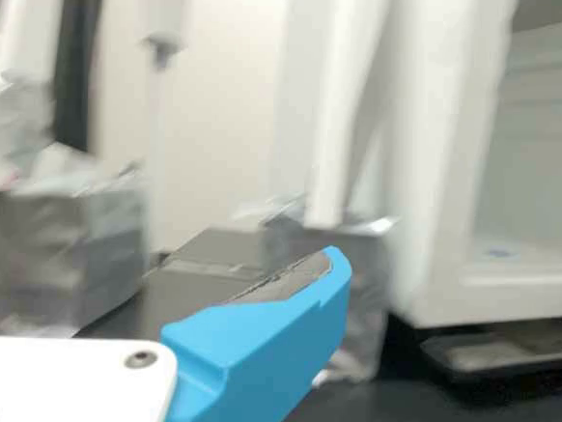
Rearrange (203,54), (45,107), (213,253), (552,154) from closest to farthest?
(45,107) → (552,154) → (213,253) → (203,54)

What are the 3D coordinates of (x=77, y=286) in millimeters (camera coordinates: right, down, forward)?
(-162, 60, 338)

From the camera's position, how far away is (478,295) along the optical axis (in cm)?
32.5

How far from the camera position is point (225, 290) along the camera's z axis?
0.48 m

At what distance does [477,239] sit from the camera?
1.684ft

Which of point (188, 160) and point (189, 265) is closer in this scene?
point (189, 265)

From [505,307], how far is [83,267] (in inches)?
13.22

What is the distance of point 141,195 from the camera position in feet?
1.37

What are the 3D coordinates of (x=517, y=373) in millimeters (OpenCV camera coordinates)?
(161, 111, 294)

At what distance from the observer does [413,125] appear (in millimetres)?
325

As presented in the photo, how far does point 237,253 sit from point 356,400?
39.4 centimetres

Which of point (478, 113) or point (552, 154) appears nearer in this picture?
point (478, 113)

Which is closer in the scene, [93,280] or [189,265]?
[93,280]

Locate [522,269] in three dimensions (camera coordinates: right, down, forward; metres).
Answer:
(0.211, 0.051, 0.374)

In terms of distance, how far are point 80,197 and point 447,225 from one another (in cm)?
27.8

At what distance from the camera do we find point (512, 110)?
0.55 m

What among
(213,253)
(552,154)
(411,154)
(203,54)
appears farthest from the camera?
(203,54)

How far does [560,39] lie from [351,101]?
1.205 feet

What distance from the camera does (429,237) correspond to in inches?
12.12

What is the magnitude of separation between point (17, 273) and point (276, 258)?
0.712 ft

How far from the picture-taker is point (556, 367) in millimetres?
307

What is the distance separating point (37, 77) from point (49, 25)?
5.8 cm

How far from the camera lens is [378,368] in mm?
333
